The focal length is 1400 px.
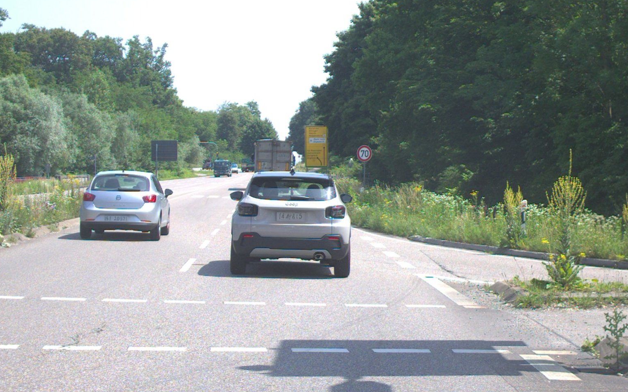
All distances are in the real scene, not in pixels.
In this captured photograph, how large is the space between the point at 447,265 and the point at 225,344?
42.2 feet

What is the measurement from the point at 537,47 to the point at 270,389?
36.8 meters

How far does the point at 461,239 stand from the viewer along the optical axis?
102ft

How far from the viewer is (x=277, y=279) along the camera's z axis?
20.5m

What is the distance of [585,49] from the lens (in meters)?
37.3

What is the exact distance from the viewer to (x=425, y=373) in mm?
11042

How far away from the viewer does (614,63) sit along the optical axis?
38068 mm

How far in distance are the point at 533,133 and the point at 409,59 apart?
6263 mm

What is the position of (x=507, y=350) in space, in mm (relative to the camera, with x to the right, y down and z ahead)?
(1760, 1394, 12775)

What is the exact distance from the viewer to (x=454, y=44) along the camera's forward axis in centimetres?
5172

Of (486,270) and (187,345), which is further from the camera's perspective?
(486,270)

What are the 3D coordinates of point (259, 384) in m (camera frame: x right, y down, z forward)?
(-0.40, 1.38, 10.38)

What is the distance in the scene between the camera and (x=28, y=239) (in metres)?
26.8

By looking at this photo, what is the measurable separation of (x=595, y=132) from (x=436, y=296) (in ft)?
72.6

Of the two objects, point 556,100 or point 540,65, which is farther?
point 540,65

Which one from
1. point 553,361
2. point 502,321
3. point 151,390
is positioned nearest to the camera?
point 151,390

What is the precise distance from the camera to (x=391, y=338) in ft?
44.3

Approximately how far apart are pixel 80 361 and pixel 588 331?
554cm

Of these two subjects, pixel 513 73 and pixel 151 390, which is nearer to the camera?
pixel 151 390

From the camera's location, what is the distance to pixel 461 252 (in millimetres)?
29466

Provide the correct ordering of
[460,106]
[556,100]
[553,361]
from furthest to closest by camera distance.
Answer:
[460,106]
[556,100]
[553,361]

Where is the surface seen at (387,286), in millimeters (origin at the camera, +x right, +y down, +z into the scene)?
(1034, 1275, 19837)

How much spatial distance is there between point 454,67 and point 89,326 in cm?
4233
